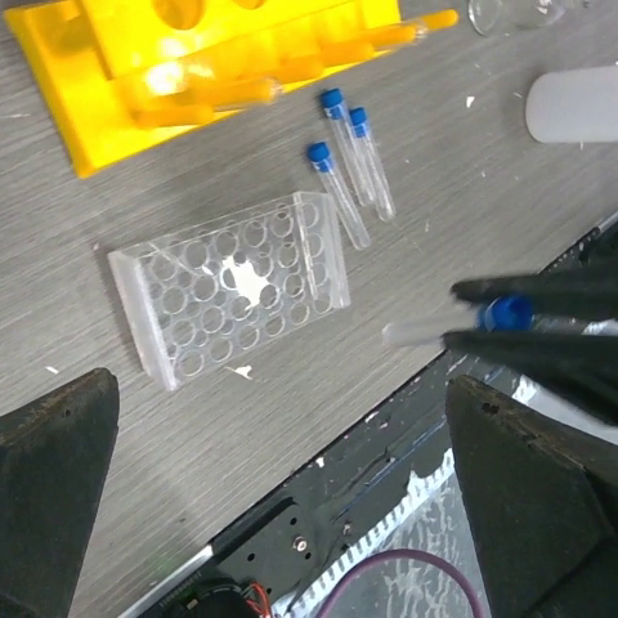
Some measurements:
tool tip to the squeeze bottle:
421 millimetres.
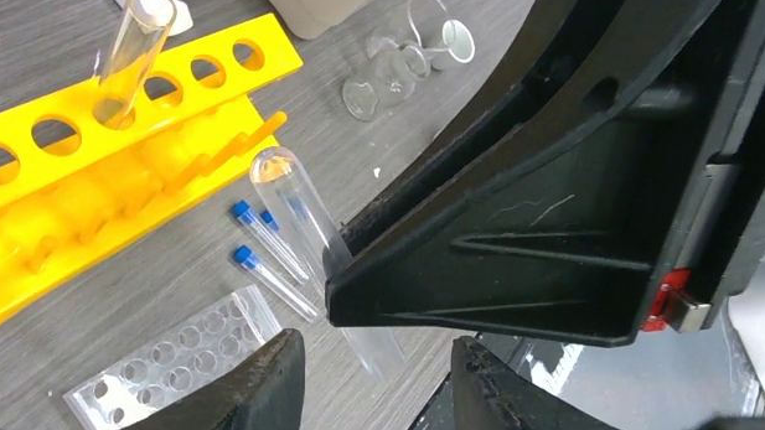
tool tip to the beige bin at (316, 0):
370 millimetres.
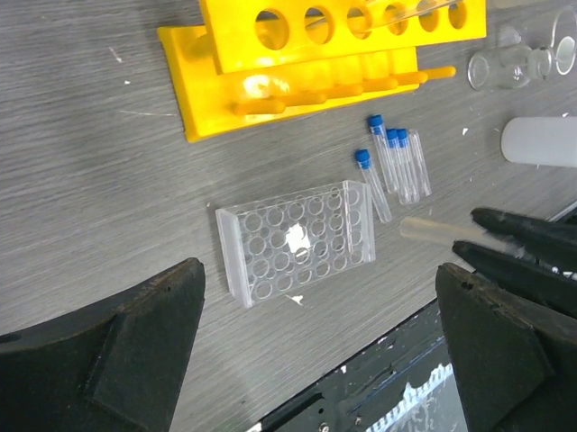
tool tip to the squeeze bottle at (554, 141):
427 millimetres.
